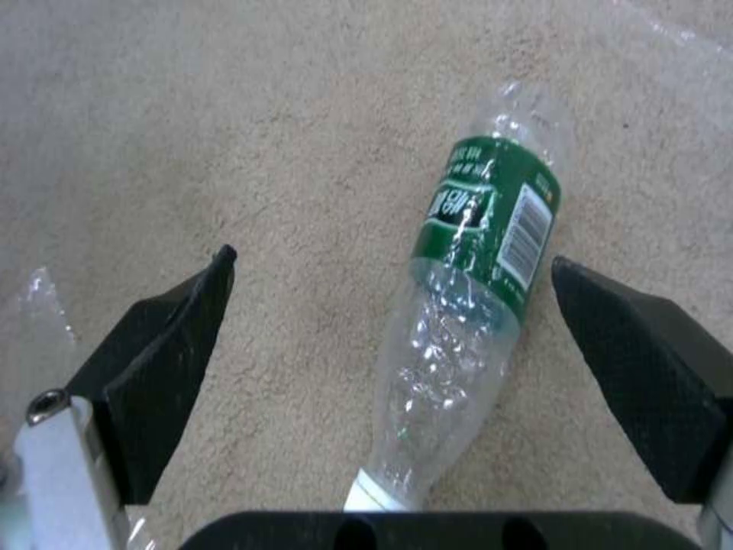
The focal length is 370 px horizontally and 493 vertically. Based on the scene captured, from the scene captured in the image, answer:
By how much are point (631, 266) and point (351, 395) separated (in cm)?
15.0

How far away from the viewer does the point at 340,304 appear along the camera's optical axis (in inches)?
8.53

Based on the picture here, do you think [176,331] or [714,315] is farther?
[714,315]

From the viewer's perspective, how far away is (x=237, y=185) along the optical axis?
0.795ft

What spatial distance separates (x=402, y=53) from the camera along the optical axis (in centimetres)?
25.3

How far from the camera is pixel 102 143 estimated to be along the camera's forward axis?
0.262m

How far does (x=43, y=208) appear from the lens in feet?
0.822

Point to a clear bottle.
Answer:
[466,305]

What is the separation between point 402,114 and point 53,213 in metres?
0.238

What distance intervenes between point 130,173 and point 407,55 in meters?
0.195

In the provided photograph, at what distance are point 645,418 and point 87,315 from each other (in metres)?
0.267

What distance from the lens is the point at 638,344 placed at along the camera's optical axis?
0.277 feet

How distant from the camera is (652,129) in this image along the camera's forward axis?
0.680ft

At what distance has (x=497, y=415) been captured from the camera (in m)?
0.163

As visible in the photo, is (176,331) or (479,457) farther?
(479,457)

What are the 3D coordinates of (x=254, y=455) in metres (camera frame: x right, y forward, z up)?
(-0.061, 0.198, -0.071)

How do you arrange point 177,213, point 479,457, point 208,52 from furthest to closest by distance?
1. point 208,52
2. point 177,213
3. point 479,457

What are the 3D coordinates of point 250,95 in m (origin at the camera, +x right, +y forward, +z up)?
(-0.083, 0.262, 0.095)
